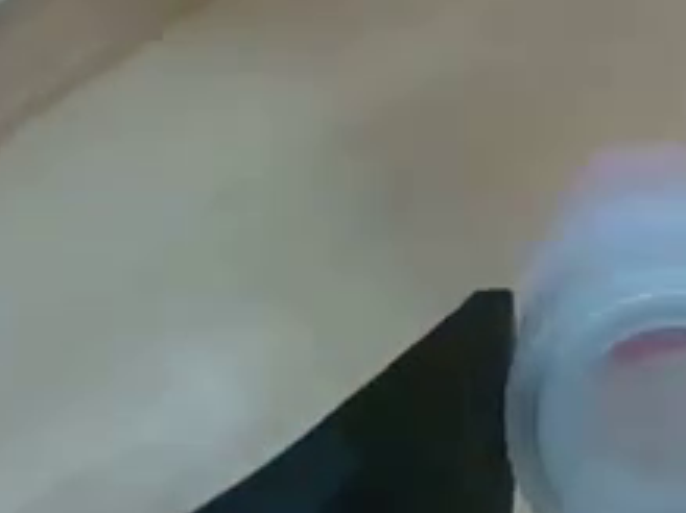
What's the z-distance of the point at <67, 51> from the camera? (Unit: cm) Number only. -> 20.6
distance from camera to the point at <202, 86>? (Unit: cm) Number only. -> 20.2
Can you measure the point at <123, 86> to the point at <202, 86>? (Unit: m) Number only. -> 0.015
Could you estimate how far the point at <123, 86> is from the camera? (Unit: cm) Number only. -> 20.6
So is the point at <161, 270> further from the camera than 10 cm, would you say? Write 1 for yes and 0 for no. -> 1
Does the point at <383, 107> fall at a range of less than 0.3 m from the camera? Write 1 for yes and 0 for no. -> 1
